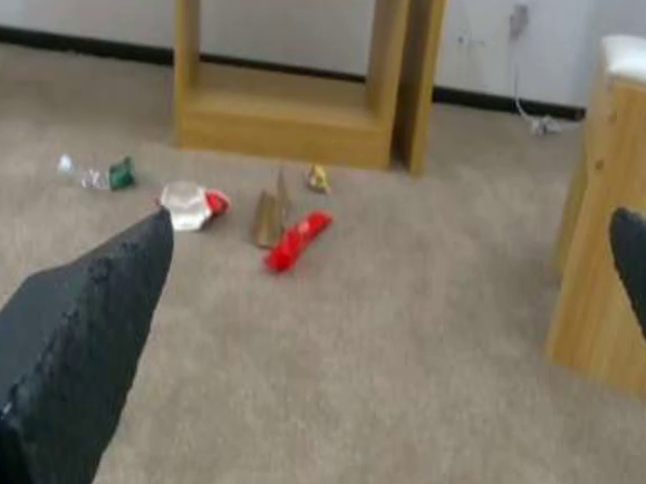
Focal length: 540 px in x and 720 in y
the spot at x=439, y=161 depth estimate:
160 centimetres.
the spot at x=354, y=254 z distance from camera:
113 centimetres.
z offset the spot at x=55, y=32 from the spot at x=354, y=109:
36 centimetres.
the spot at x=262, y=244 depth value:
110 centimetres.
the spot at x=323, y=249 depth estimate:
113 centimetres.
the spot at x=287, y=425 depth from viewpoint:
76 centimetres.
